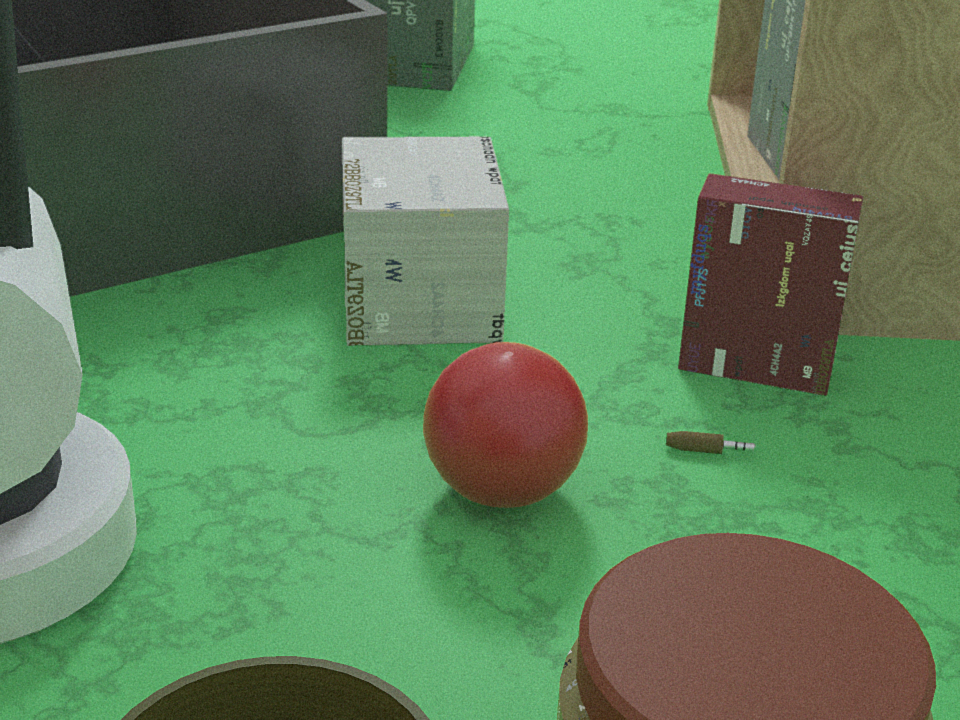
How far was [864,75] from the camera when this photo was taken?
66.2 cm

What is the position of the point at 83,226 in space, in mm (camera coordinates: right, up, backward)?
(-197, 66, -727)

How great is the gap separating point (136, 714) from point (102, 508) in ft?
0.568

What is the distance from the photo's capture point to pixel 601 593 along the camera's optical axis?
0.334 meters

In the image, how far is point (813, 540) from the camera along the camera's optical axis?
0.587 metres

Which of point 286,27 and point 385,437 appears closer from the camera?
point 385,437

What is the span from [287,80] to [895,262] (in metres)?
0.318

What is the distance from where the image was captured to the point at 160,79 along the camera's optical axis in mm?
714

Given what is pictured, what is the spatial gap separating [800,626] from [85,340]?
0.465 m

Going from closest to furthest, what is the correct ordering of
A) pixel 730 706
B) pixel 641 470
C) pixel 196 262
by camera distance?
pixel 730 706 < pixel 641 470 < pixel 196 262

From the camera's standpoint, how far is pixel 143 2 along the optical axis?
998 mm

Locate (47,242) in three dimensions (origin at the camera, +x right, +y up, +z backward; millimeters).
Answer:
(-154, 42, -522)

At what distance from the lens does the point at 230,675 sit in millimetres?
390

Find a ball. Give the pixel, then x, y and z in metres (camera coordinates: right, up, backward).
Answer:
(505, 425), at (0.010, -0.025, -0.559)

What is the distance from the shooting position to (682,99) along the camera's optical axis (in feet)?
3.296

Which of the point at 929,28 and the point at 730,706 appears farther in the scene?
the point at 929,28

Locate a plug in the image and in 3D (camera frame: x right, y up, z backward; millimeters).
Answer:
(704,442), at (97, -36, -633)

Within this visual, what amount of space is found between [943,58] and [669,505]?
240 mm

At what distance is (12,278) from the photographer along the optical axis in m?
0.465
